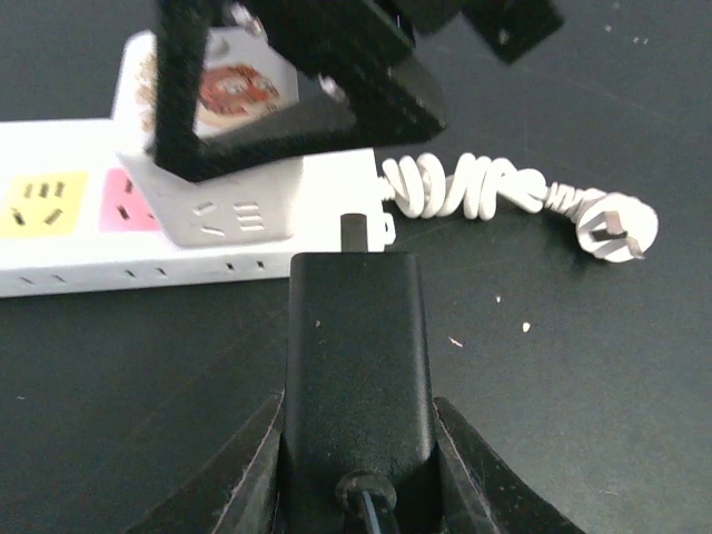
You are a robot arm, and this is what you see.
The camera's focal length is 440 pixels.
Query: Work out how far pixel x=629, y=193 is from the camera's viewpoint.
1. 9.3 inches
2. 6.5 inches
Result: 1. 9.3 inches
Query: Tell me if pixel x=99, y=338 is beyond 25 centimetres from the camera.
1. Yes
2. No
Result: 2. No
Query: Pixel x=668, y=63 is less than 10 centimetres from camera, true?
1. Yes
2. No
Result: 2. No
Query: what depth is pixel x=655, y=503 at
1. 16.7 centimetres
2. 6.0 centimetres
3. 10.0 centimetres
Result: 1. 16.7 centimetres
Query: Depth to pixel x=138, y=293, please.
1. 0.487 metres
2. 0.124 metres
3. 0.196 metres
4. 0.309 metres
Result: 3. 0.196 metres
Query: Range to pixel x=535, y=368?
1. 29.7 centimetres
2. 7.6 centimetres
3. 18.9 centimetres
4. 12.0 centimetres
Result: 3. 18.9 centimetres
